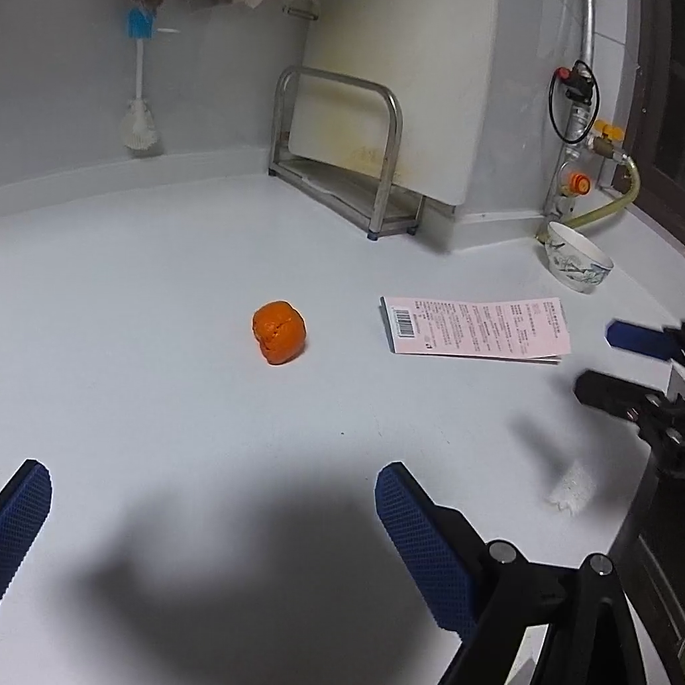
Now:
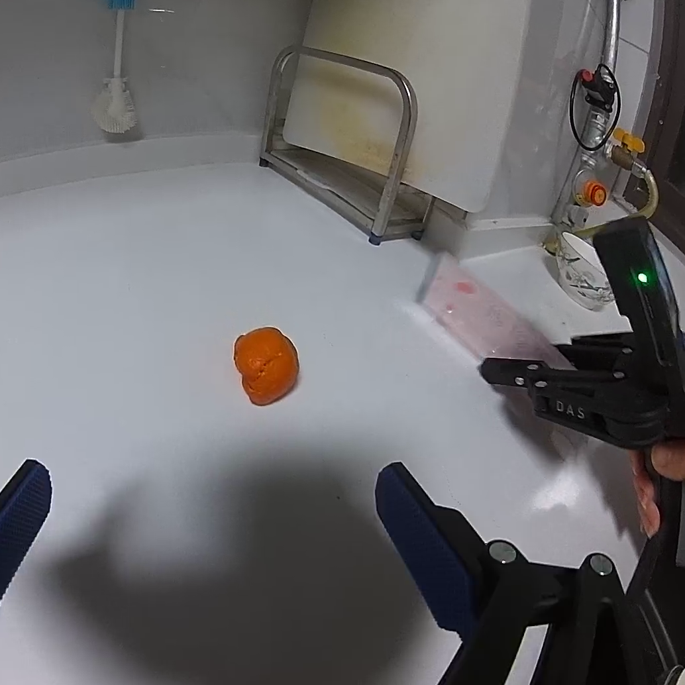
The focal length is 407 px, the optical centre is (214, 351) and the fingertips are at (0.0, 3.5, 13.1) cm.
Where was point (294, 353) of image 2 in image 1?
[302, 322]
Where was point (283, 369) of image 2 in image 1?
[293, 331]
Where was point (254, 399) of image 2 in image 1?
[269, 358]
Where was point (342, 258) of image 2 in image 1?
[344, 254]
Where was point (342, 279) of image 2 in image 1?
[344, 270]
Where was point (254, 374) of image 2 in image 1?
[269, 335]
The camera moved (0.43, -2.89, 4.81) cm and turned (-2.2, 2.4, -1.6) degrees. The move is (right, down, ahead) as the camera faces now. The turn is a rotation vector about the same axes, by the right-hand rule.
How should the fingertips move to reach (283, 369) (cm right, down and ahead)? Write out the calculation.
In image 1: (293, 331)
Lens distortion: small
Corrected for the turn = (293, 331) rotated by (2.2, -2.4, 1.6) degrees = (276, 317)
Disparity in y = 317 − 369 = -52 px
Pixels from centre = 317 − 351 = -34 px
Depth = (focal length × move down − pixels from centre × move ahead) ÷ disparity = (407 × (-2.89) − (-34) × 4.81) ÷ (-52) = (-1176.23 − (-163.54)) ÷ (-52) = -1012.69 ÷ (-52) = 19.5 cm
Right of the camera = (x − centre x) × depth ÷ focal length = (283 − 214) × 19.5 ÷ 407 = 3.3 cm
Down from the camera = (y − centre y) × depth ÷ focal length = (369 − 351) × 19.5 ÷ 407 = 0.9 cm
From the fingertips = (right, down, depth) − fingertips = (3.3, 0.9, 19.5) − (0.0, 3.5, 13.1) = (3.3, -2.6, 6.4) cm
Is that point where the fingertips would close? no
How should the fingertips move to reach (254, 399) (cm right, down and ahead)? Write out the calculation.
In image 1: (269, 358)
Lens distortion: small
Corrected for the turn = (269, 358) rotated by (2.2, -2.4, 1.6) degrees = (252, 344)
Disparity in y = 344 − 399 = -55 px
Pixels from centre = 344 − 351 = -7 px
Depth = (focal length × move down − pixels from centre × move ahead) ÷ disparity = (407 × (-2.89) − (-7) × 4.81) ÷ (-55) = (-1176.23 − (-33.67)) ÷ (-55) = -1142.56 ÷ (-55) = 20.8 cm
Right of the camera = (x − centre x) × depth ÷ focal length = (254 − 214) × 20.8 ÷ 407 = 2.0 cm
Down from the camera = (y − centre y) × depth ÷ focal length = (399 − 351) × 20.8 ÷ 407 = 2.5 cm
From the fingertips = (right, down, depth) − fingertips = (2.0, 2.5, 20.8) − (0.0, 3.5, 13.1) = (2.0, -1.0, 7.7) cm
Is that point where the fingertips would close? no
